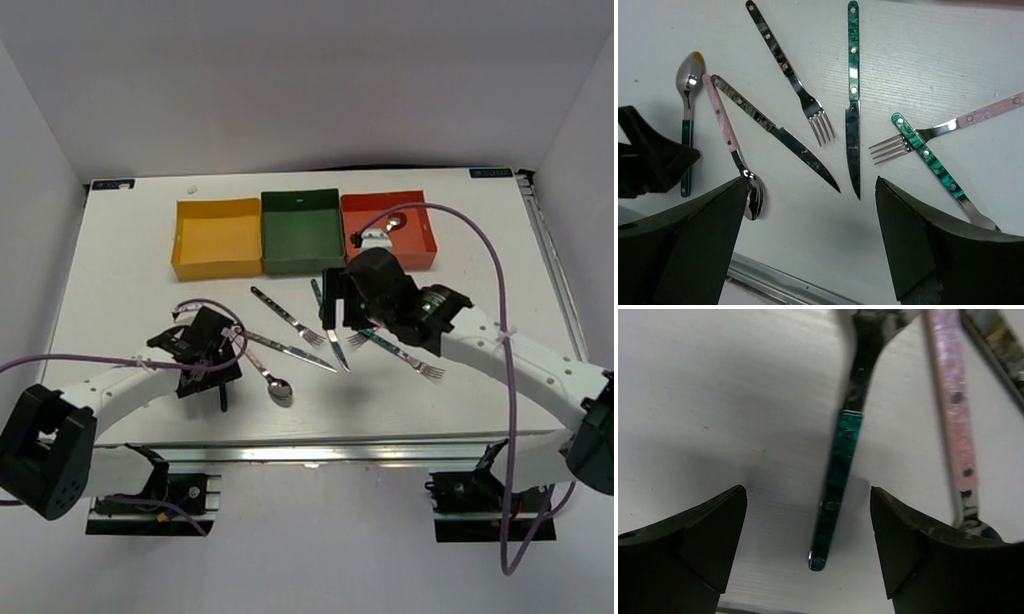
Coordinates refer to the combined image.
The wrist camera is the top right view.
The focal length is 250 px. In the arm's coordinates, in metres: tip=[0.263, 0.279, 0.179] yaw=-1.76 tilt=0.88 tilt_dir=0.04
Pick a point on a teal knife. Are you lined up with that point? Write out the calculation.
Teal knife: at (854, 101)
Spot straight below the gripper: (851, 166)
Gap right in the picture ≈ 0.003 m
Gap up in the picture ≈ 0.077 m
Picture right, in the arm's axes = (cos(yaw), sin(yaw)) = (cos(-1.76), sin(-1.76)) = (-0.188, -0.982)
Picture up, in the arm's axes = (-sin(yaw), cos(yaw)) = (0.982, -0.188)
Move = gap right * picture right + gap up * picture up = 0.003 * (-0.188, -0.982) + 0.077 * (0.982, -0.188) = (0.075, -0.017) m
Goal = tip + move = (0.263, 0.279) + (0.075, -0.017) = (0.338, 0.262) m
Length of the move = sqrt(0.075^2 + (-0.017)^2) = 0.077 m
Lined up (within 0.02 m)? 0.077 >= 0.02, so no
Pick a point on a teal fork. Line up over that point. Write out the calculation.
Teal fork: at (932, 164)
Spot straight below the gripper: (851, 166)
Gap right in the picture ≈ 0.091 m
Gap up in the picture ≈ 0.004 m
Picture right, in the arm's axes = (cos(yaw), sin(yaw)) = (cos(-1.76), sin(-1.76)) = (-0.188, -0.982)
Picture up, in the arm's axes = (-sin(yaw), cos(yaw)) = (0.982, -0.188)
Move = gap right * picture right + gap up * picture up = 0.091 * (-0.188, -0.982) + 0.004 * (0.982, -0.188) = (-0.013, -0.090) m
Goal = tip + move = (0.263, 0.279) + (-0.013, -0.090) = (0.250, 0.189) m
Length of the move = sqrt((-0.013)^2 + (-0.090)^2) = 0.091 m
Already lined up (within 0.02 m)? 0.091 >= 0.02, so no
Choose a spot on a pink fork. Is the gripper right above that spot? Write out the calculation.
Pink fork: at (964, 121)
Spot straight below the gripper: (851, 166)
Gap right in the picture ≈ 0.123 m
Gap up in the picture ≈ 0.052 m
Picture right, in the arm's axes = (cos(yaw), sin(yaw)) = (cos(-1.76), sin(-1.76)) = (-0.188, -0.982)
Picture up, in the arm's axes = (-sin(yaw), cos(yaw)) = (0.982, -0.188)
Move = gap right * picture right + gap up * picture up = 0.123 * (-0.188, -0.982) + 0.052 * (0.982, -0.188) = (0.028, -0.131) m
Goal = tip + move = (0.263, 0.279) + (0.028, -0.131) = (0.291, 0.148) m
Length of the move = sqrt(0.028^2 + (-0.131)^2) = 0.134 m
Lined up (within 0.02 m)? 0.134 >= 0.02, so no
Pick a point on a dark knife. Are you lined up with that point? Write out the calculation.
Dark knife: at (777, 133)
Spot straight below the gripper: (851, 166)
Gap right in the picture ≈ -0.099 m
Gap up in the picture ≈ 0.040 m
Picture right, in the arm's axes = (cos(yaw), sin(yaw)) = (cos(-1.76), sin(-1.76)) = (-0.188, -0.982)
Picture up, in the arm's axes = (-sin(yaw), cos(yaw)) = (0.982, -0.188)
Move = gap right * picture right + gap up * picture up = -0.099 * (-0.188, -0.982) + 0.040 * (0.982, -0.188) = (0.058, 0.090) m
Goal = tip + move = (0.263, 0.279) + (0.058, 0.090) = (0.321, 0.369) m
Length of the move = sqrt(0.058^2 + 0.090^2) = 0.107 m
Lined up (within 0.02 m)? 0.107 >= 0.02, so no
